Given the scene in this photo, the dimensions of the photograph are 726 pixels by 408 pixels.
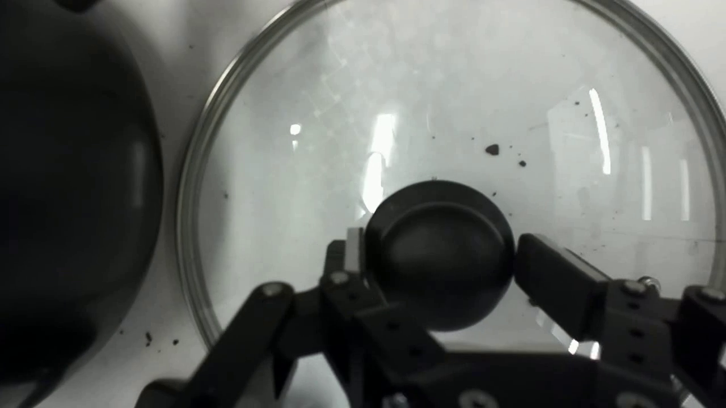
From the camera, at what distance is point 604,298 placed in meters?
0.12

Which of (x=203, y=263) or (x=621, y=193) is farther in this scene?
(x=203, y=263)

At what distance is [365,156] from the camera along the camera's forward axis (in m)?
0.20

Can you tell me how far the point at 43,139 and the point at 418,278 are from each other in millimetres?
131

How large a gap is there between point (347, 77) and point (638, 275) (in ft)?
0.53

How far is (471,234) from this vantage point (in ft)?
0.49

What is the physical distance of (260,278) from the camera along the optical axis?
0.21 meters

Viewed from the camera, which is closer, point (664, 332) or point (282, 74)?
point (664, 332)

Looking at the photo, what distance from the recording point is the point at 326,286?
0.400 feet

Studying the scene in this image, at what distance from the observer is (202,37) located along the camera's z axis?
202 mm

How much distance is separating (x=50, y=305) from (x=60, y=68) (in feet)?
0.27

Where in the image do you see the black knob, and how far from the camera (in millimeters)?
[442, 261], 149 millimeters

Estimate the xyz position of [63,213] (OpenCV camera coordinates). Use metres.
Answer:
(-0.101, 0.003, 0.140)

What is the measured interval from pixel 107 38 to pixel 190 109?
4.6cm

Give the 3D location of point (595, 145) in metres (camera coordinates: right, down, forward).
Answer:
(0.103, -0.026, 0.184)

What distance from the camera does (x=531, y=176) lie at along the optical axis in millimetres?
189

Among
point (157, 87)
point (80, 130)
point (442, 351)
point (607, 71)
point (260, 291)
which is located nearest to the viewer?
point (442, 351)

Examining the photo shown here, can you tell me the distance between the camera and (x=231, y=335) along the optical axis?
0.10 metres
